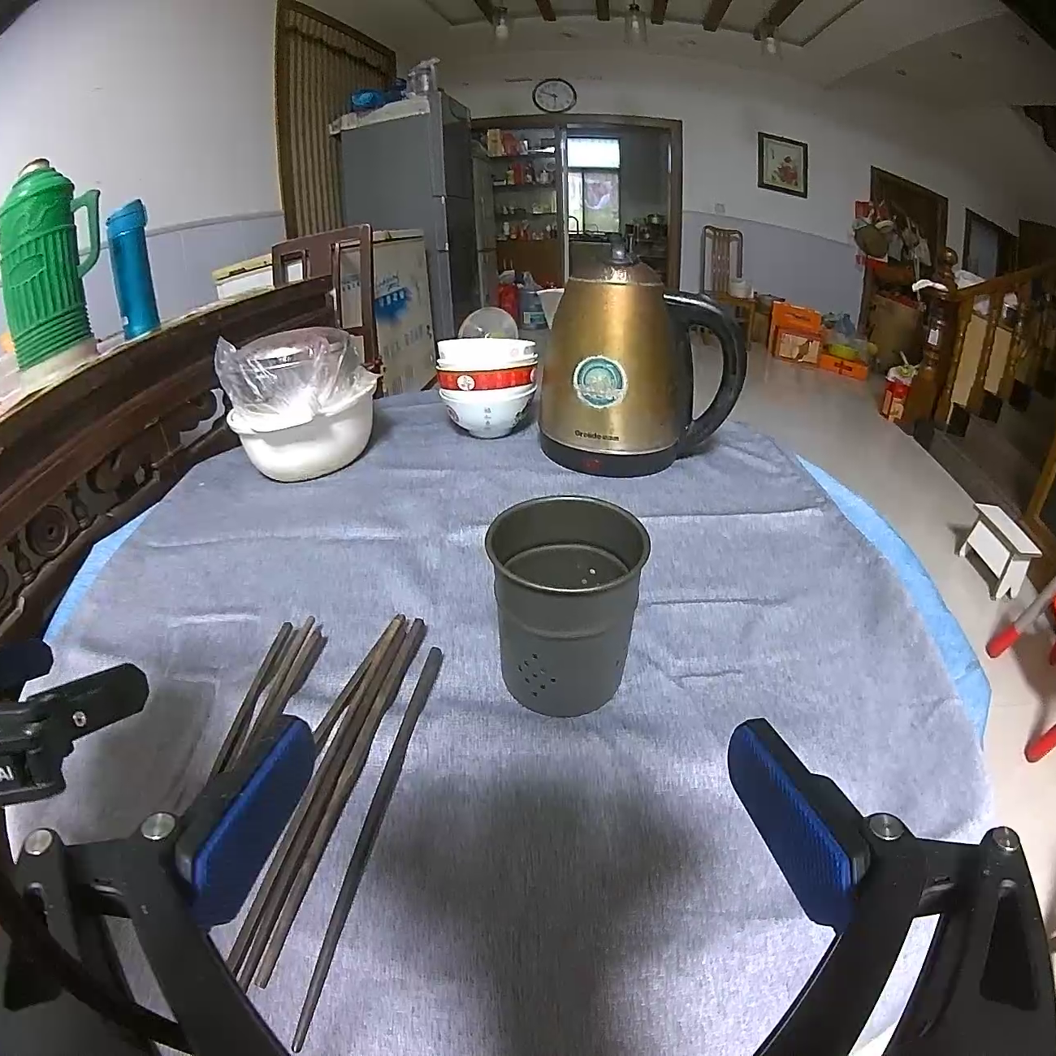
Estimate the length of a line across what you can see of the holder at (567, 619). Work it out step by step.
Physical span ≈ 12.2 cm
Opposite edges: (560, 496), (590, 712)
Apparent span = √((590 − 560)² + (712 − 496)²) = 218 px
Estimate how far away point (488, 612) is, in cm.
34.5
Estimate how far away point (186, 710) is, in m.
0.275
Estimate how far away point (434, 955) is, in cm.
17.3
